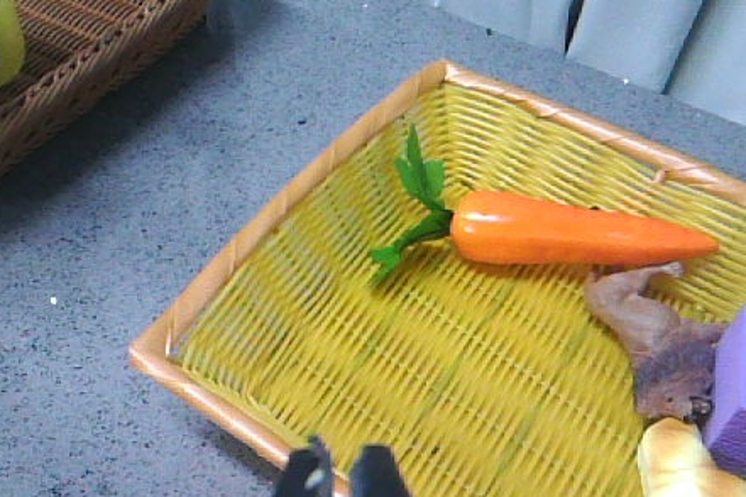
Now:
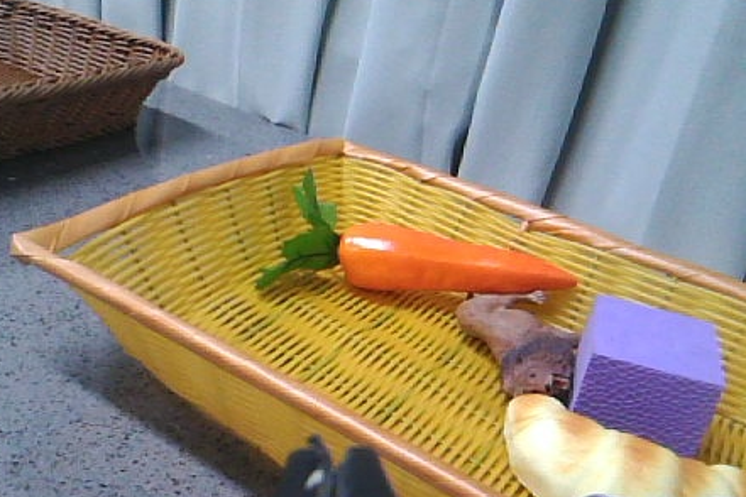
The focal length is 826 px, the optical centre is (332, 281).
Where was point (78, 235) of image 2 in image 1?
[190, 318]
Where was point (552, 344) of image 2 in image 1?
[691, 350]
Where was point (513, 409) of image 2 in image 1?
[649, 450]
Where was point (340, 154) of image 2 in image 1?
[443, 82]
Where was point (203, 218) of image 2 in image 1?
[307, 229]
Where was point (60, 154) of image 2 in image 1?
[136, 87]
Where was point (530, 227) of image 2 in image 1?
[666, 177]
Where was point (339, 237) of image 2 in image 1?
[451, 214]
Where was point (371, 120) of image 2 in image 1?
out of view
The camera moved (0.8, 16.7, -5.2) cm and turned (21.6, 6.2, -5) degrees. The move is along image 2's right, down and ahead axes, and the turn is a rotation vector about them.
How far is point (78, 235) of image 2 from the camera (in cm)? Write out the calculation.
Same point in image 1: (190, 318)
Lens distortion: small
Without the rotation = (190, 318) rotated by (-21.6, -6.2, 5) degrees = (59, 638)
Disparity in y = 638 − 235 = 403 px
Pixels from centre = 638 − 281 = 357 px
Depth = (focal length × move down − pixels from centre × move ahead) ÷ disparity = (826 × 16.7 − 357 × (-5.2)) ÷ 403 = (13794.2 − (-1856.4)) ÷ 403 = 15650.6 ÷ 403 = 38.8 cm
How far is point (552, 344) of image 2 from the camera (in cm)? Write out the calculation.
Same point in image 1: (691, 350)
Lens distortion: small
Without the rotation = (691, 350) rotated by (-21.6, -6.2, 5) degrees = (601, 711)
Disparity in y = 711 − 344 = 367 px
Pixels from centre = 711 − 281 = 430 px
Depth = (focal length × move down − pixels from centre × move ahead) ÷ disparity = (826 × 16.7 − 430 × (-5.2)) ÷ 367 = (13794.2 − (-2236)) ÷ 367 = 16030.2 ÷ 367 = 43.7 cm
